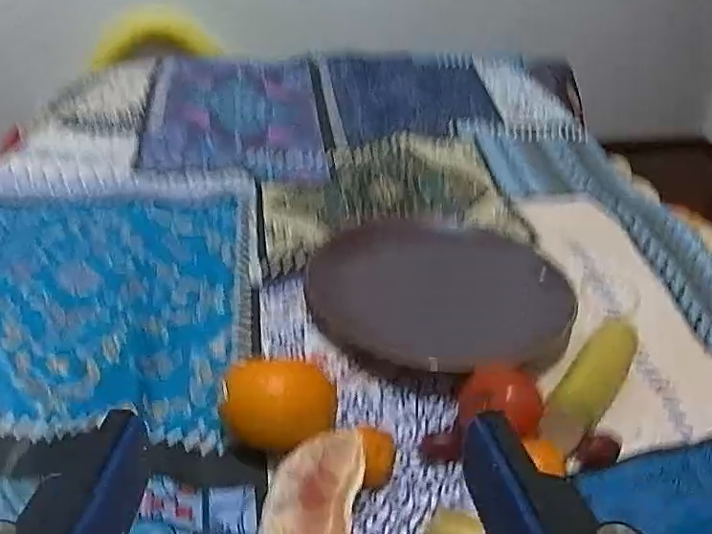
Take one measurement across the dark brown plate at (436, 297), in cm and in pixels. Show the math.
Physical size ≈ 18.6 cm
Opposite edges: (307, 270), (572, 324)
Size in the image = √((572 - 307)² + (324 - 270)²) = 270 px
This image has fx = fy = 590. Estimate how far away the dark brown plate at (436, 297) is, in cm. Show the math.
Depth = focal length · physical size / size in the image = 590 · 18.6 / 270 = 40.6 cm
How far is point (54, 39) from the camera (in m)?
1.239
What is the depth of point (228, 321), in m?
0.392
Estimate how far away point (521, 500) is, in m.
0.084
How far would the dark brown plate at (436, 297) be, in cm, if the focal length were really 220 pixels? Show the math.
Depth = focal length · physical size / size in the image = 220 · 18.6 / 270 = 15.2 cm
